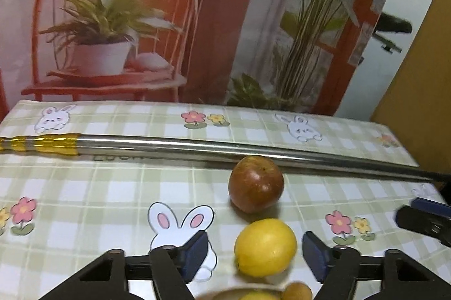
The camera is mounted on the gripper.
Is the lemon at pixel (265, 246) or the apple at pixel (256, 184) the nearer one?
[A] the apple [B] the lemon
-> B
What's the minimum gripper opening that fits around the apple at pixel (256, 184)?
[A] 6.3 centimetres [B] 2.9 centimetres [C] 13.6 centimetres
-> A
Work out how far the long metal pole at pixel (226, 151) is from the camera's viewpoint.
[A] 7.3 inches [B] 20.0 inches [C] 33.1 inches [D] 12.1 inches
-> D
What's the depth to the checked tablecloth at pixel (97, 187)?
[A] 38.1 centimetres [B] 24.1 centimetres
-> B
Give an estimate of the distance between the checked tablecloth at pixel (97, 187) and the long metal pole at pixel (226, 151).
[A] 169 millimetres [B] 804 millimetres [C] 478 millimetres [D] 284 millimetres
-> A
